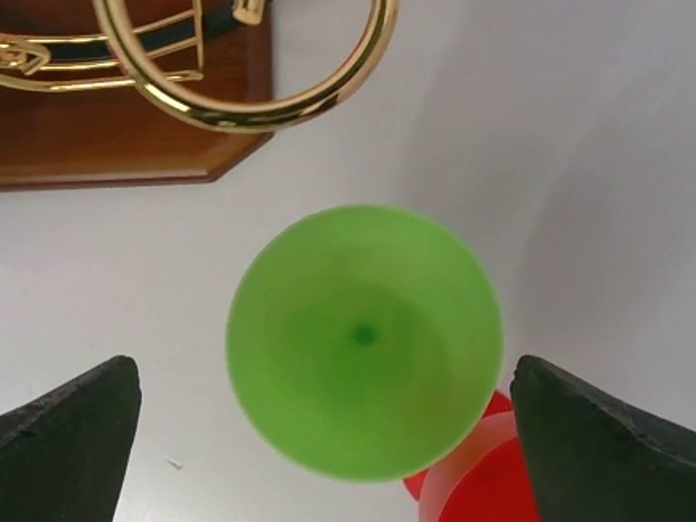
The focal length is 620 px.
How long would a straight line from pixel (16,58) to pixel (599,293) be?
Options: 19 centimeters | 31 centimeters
31 centimeters

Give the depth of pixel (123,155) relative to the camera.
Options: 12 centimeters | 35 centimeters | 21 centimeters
35 centimeters

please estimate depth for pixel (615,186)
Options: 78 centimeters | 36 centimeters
36 centimeters

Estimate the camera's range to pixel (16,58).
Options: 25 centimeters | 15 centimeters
25 centimeters

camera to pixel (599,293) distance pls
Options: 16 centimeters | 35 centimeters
35 centimeters

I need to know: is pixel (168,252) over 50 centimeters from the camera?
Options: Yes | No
No

